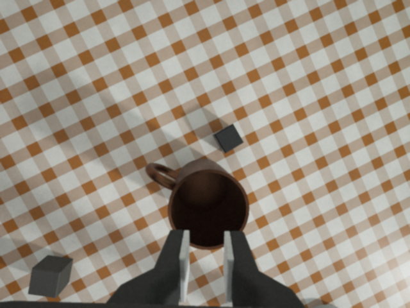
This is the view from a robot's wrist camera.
[INFO] estimated depth of the mug near <203, 201>: 12.6 inches.
[INFO] the cube near <228, 139> depth value: 11.5 inches.
[INFO] estimated depth of pixel <113, 257>: 12.6 inches.
[INFO] distance from camera to pixel <280, 277>: 13.4 inches.
[INFO] direct distance the mug near <203, 201>–the cube near <228, 139>: 3.7 inches.
[INFO] 3D dist pixel <280, 277> to pixel <268, 186>: 5.4 inches.
[INFO] estimated depth of pixel <133, 201>: 12.5 inches.
